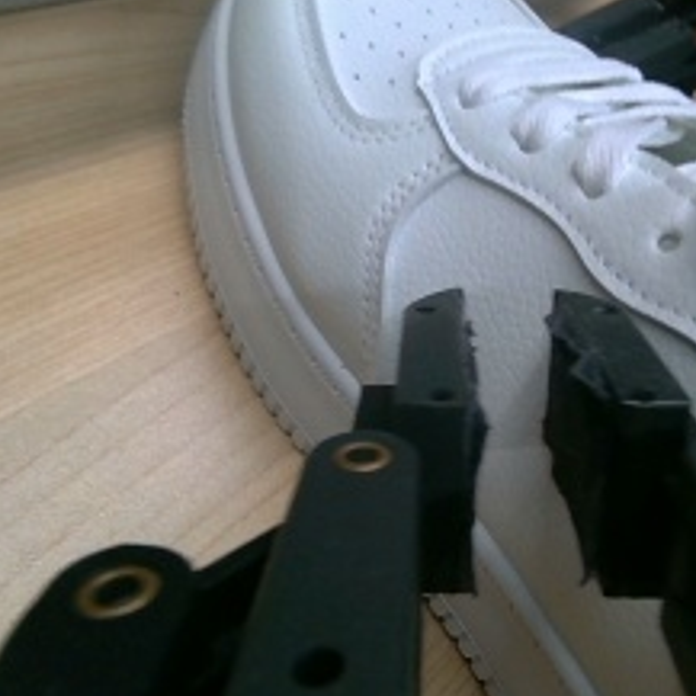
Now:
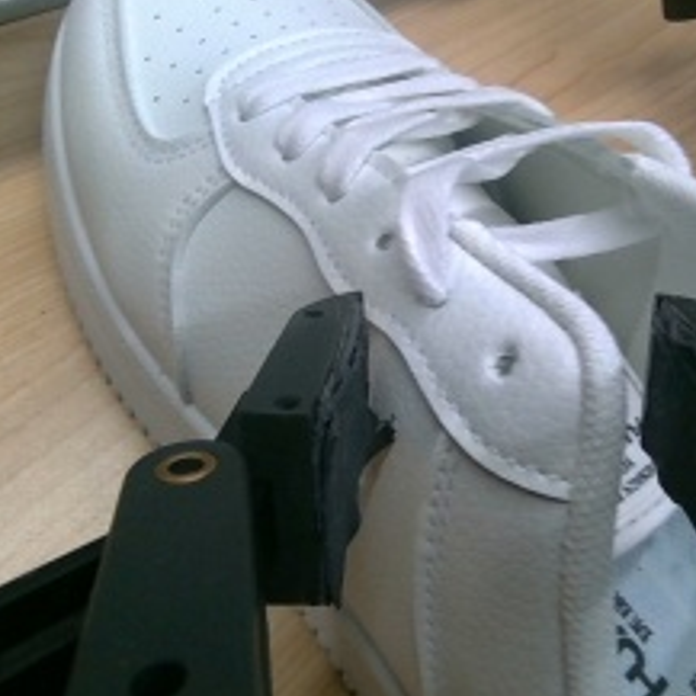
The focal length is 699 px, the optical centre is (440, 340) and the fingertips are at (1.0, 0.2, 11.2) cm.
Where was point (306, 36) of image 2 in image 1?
[503, 32]
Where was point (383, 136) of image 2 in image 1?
[639, 136]
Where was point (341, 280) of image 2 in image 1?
[615, 279]
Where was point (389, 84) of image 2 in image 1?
[602, 88]
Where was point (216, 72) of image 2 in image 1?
[425, 56]
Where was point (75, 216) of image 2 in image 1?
[244, 192]
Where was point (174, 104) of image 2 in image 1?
[379, 84]
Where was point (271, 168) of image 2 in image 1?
[509, 157]
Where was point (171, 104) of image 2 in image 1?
[375, 83]
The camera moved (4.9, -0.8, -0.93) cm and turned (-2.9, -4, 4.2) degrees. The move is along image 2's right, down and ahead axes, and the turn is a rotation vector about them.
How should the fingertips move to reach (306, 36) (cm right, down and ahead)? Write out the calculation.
In image 1: (503, 32)
Lens distortion: small
With the camera's turn undone = (503, 32) rotated by (2.9, 4, -4.2) degrees = (530, -20)
Disparity in x = 530 - 306 = 224 px
Pixels from centre = 530 - 440 = 90 px
Depth = (focal length · move right - pixels from centre · move ahead) / disparity = (699 · 4.9 - 90 · (-0.93)) / 224 = (3425.1 - (-83.7)) / 224 = 3508.8 / 224 = 15.7 cm
Right of the camera = (x - centre x) · depth / focal length = (306 - 440) · 15.7 / 699 = -3.0 cm
Down from the camera = (y - centre y) · depth / focal length = (36 - 340) · 15.7 / 699 = -6.8 cm
From the fingertips = (right, down, depth) - fingertips = (-3.0, -6.8, 15.7) - (1.0, 0.2, 11.2) = (-4.0, -7.0, 4.5) cm
If I closed now, would that point be between the fingertips? no
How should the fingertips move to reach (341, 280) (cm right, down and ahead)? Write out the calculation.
In image 1: (615, 279)
Lens distortion: small
With the camera's turn undone = (615, 279) rotated by (2.9, 4, -4.2) degrees = (663, 227)
Disparity in x = 663 - 341 = 322 px
Pixels from centre = 663 - 440 = 223 px
Depth = (focal length · move right - pixels from centre · move ahead) / disparity = (699 · 4.9 - 223 · (-0.93)) / 322 = (3425.1 - (-207.39)) / 322 = 3632.49 / 322 = 11.3 cm
Right of the camera = (x - centre x) · depth / focal length = (341 - 440) · 11.3 / 699 = -1.6 cm
Down from the camera = (y - centre y) · depth / focal length = (280 - 340) · 11.3 / 699 = -1.0 cm
From the fingertips = (right, down, depth) - fingertips = (-1.6, -1.0, 11.3) - (1.0, 0.2, 11.2) = (-2.6, -1.2, 0.1) cm
If I closed now, would that point be between the fingertips? maybe
